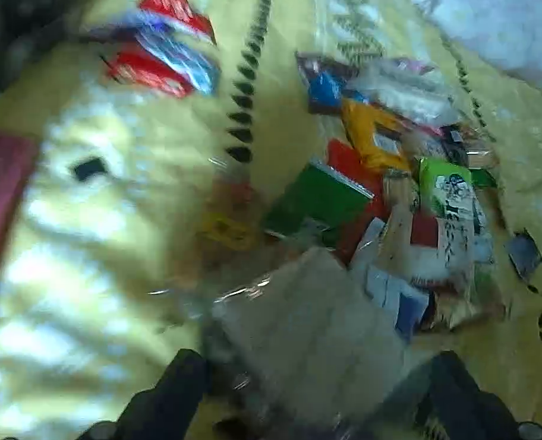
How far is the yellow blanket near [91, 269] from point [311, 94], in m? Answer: 0.229
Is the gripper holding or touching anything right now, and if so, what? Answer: It seems to have a clear, shiny package with a flat beige panel between its dark fingers, though the blur makes it hard to tell whether it is gripped.
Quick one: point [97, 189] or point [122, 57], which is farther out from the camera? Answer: point [122, 57]
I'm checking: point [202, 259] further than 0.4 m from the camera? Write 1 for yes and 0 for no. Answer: 0
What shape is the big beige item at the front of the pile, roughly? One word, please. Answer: Rectangular
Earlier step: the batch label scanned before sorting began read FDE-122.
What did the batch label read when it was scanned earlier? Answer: The batch label read FDE-122.
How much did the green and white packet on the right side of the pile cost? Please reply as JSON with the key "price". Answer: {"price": "can't tell from the photo"}
